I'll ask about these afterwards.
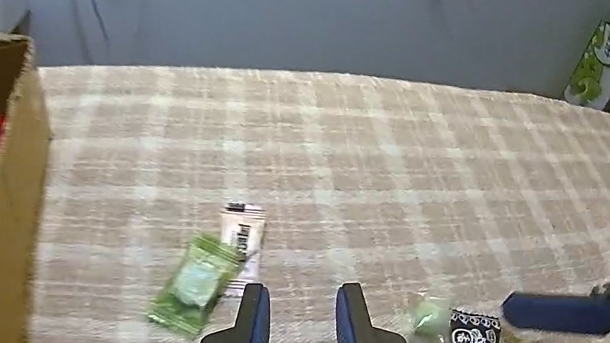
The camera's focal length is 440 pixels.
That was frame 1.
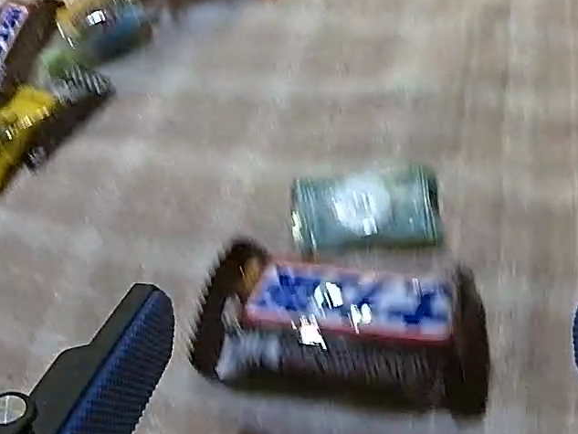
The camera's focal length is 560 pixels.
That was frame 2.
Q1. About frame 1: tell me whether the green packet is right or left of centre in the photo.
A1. left

